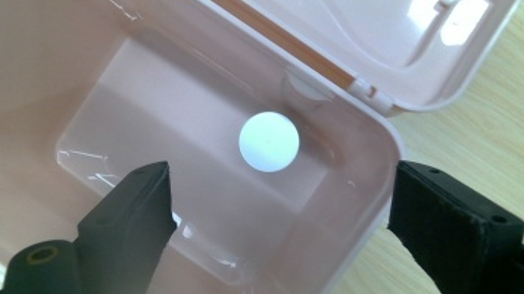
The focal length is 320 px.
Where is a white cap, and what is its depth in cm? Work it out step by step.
Location: (270, 141)
Opposite edges: (239, 141), (299, 141)
Apparent span = 299 − 239 = 60 px
Real span ≈ 4.0 cm
Distance from the camera = focal length × real span / apparent span = 320 × 4.0 / 60 = 21.3 cm
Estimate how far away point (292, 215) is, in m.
0.270
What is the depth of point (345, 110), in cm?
15.3
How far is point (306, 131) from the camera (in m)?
0.267
